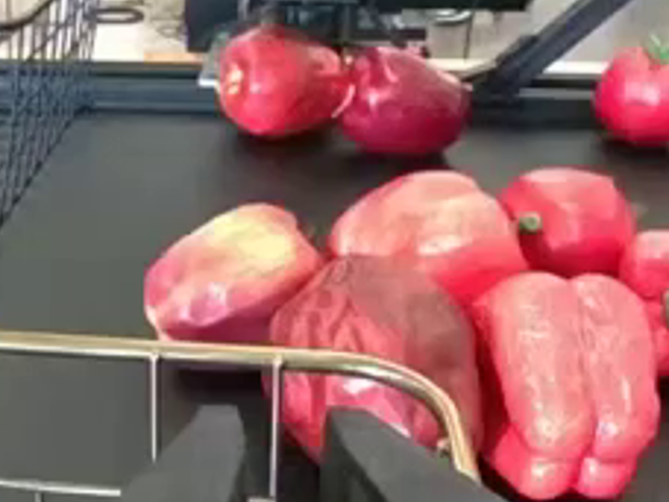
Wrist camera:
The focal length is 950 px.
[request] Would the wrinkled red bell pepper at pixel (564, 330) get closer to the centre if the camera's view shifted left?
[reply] no
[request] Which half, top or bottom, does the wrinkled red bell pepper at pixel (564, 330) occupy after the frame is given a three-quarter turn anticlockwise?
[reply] bottom
